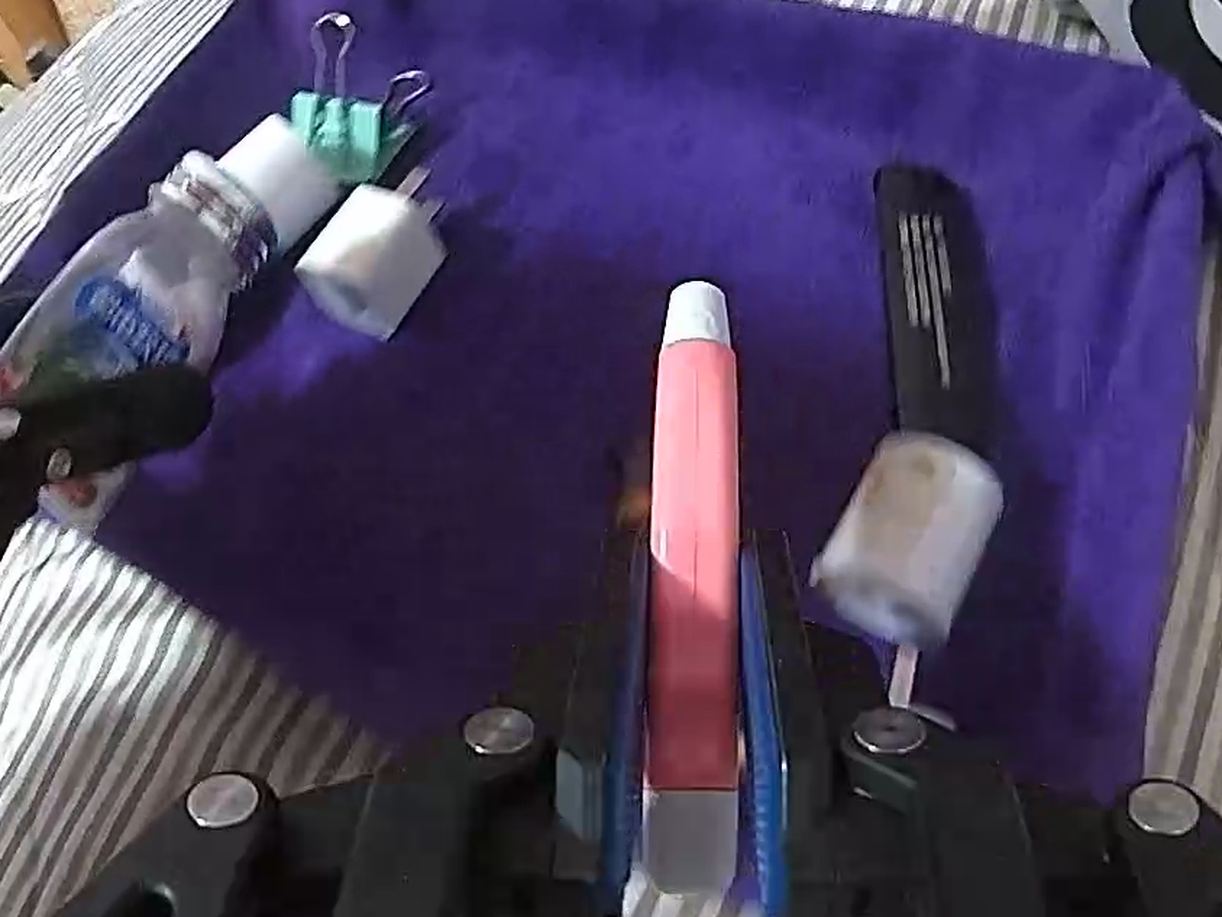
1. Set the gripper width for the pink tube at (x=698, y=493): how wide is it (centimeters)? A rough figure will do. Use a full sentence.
The width across the pink tube at (x=698, y=493) works out to 1 cm.
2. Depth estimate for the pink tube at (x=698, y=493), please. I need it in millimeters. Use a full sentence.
Relative to the camera, the pink tube at (x=698, y=493) sits at a depth of 117 mm.
